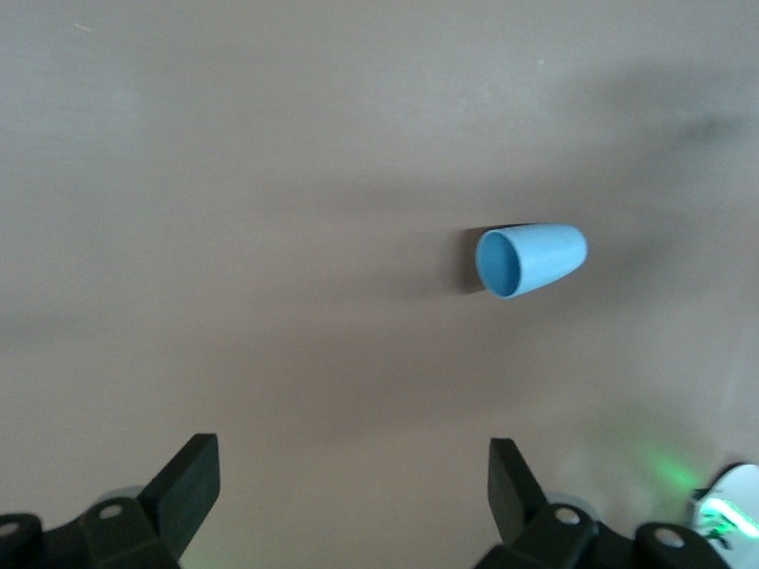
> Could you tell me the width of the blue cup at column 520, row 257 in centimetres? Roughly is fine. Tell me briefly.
About 7 cm.
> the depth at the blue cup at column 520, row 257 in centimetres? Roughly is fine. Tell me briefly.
That's 47 cm.
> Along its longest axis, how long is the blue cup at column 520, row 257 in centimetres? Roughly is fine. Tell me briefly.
It's 12 cm long.
